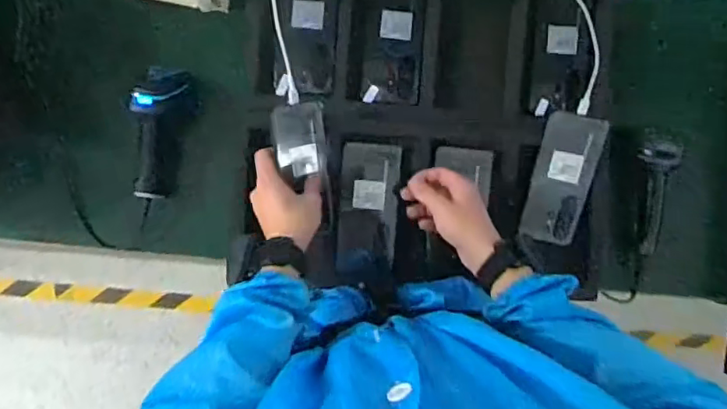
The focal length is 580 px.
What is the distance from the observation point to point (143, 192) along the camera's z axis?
29.50 inches

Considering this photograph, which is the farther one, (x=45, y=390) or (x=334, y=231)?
(x=45, y=390)

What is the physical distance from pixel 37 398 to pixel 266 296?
1.23 m

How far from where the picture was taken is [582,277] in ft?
2.44

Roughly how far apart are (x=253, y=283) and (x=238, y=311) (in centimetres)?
3.3

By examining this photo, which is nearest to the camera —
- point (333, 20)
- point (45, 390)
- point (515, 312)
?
point (515, 312)

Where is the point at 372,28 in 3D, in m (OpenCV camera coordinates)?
(0.012, -0.237, 0.782)

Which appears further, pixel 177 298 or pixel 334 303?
pixel 177 298

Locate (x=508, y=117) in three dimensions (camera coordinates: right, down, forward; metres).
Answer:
(0.188, -0.113, 0.754)

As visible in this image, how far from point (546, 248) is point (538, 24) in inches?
11.79

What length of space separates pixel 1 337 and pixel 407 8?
1353 mm

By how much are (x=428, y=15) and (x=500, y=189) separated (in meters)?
0.25

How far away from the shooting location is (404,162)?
761 millimetres

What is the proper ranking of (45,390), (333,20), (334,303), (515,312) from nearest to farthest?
(515,312) → (334,303) → (333,20) → (45,390)

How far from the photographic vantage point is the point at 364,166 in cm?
75.2

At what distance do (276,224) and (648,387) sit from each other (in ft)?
1.27

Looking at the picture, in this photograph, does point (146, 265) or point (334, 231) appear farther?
point (146, 265)

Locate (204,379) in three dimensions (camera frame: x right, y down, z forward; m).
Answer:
(-0.136, 0.150, 0.496)

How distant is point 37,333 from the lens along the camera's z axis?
58.37 inches

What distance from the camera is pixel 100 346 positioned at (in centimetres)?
147.0

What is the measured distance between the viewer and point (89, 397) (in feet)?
4.76

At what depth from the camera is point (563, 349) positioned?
50.3 centimetres

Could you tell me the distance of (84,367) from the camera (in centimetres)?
146.6
